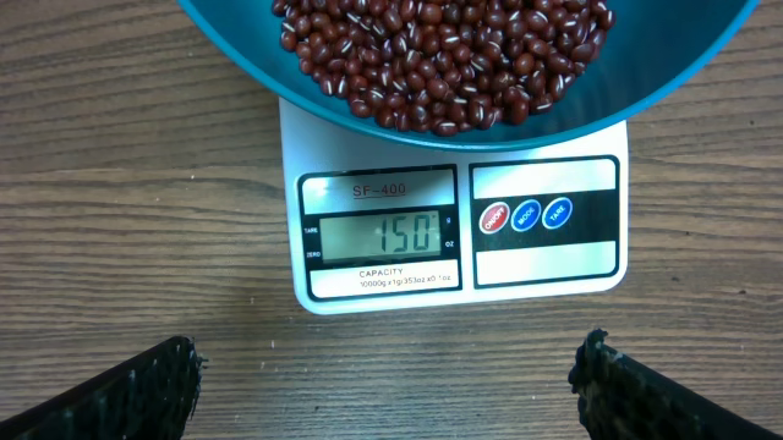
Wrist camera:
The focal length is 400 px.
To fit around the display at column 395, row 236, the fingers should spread 2 centimeters.
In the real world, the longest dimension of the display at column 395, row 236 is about 5 centimeters.
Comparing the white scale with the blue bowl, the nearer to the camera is the blue bowl.
